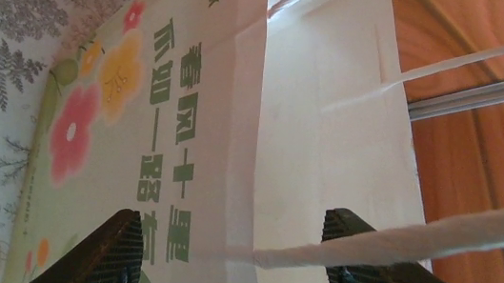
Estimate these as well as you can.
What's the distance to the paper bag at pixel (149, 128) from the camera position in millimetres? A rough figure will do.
approx. 161 mm
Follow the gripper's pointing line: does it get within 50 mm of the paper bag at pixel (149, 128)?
yes
